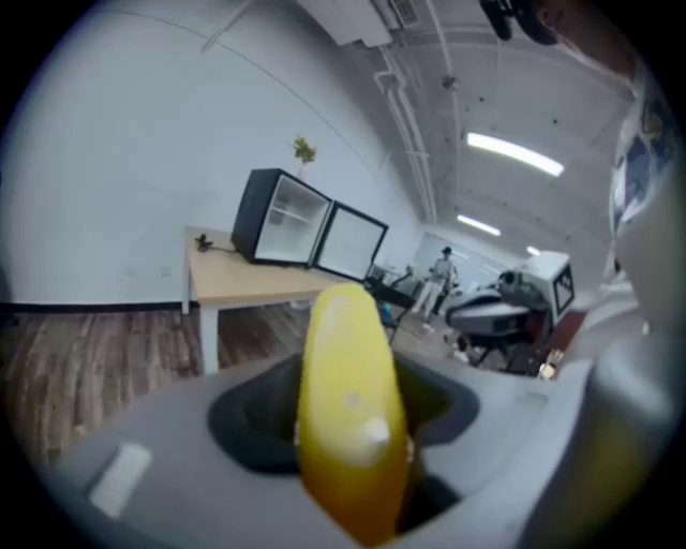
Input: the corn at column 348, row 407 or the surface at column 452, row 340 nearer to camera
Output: The corn at column 348, row 407
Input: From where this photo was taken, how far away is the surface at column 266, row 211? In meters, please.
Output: About 0.680 m
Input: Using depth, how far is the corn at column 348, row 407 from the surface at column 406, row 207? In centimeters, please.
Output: About 440.2 cm
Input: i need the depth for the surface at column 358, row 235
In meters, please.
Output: About 1.053 m
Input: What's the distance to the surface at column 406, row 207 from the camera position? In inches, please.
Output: About 148.9 in
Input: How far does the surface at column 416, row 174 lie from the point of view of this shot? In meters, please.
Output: About 2.704 m
